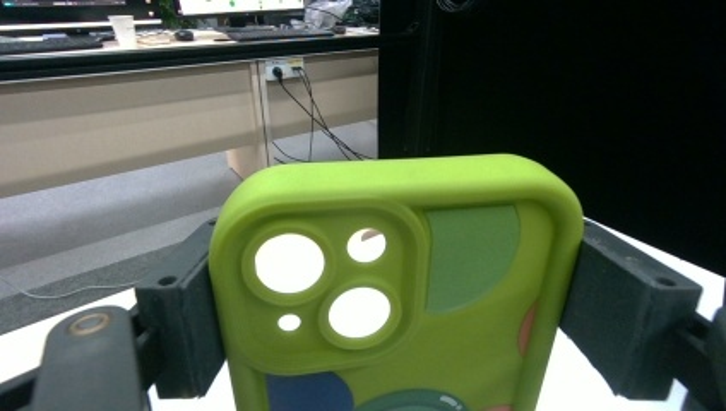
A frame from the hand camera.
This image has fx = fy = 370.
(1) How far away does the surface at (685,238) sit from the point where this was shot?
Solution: 90.8cm
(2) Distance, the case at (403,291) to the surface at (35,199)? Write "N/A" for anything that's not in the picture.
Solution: 254.5cm
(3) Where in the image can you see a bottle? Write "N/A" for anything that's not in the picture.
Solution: N/A
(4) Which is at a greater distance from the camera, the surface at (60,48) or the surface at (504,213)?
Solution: the surface at (60,48)
